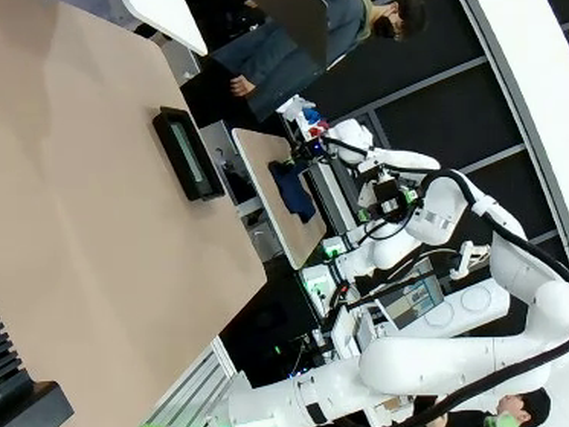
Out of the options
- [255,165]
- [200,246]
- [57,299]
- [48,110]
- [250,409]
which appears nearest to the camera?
[57,299]

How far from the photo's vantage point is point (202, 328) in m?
0.79

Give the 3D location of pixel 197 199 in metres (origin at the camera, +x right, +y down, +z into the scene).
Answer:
(-0.155, -0.027, 0.979)

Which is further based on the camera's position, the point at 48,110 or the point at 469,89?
the point at 469,89

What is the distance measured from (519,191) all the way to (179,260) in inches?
179.55

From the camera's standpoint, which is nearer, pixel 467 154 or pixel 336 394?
pixel 336 394

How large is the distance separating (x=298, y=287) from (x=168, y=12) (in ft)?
3.46

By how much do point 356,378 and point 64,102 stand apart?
2.292ft

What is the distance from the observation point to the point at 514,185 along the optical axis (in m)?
4.75

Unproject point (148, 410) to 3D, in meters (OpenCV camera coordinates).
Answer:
(-0.151, 0.210, 0.562)

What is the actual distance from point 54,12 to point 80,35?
0.215 feet

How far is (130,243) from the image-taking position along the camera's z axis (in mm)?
707

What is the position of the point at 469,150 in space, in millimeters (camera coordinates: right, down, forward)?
(1653, -598, 4795)

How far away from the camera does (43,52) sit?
0.69 meters

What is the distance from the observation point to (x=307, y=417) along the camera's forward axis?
1024 millimetres

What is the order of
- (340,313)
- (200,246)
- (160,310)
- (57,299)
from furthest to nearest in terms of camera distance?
(340,313) > (200,246) > (160,310) > (57,299)

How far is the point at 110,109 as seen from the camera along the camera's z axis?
82.5cm

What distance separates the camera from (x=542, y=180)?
15.251 feet

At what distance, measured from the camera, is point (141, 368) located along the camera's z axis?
1.936 ft

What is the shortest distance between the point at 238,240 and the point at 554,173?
405.8 centimetres

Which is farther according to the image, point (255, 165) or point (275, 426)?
point (255, 165)

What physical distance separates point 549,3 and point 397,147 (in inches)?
77.10

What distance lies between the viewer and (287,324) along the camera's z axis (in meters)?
2.01
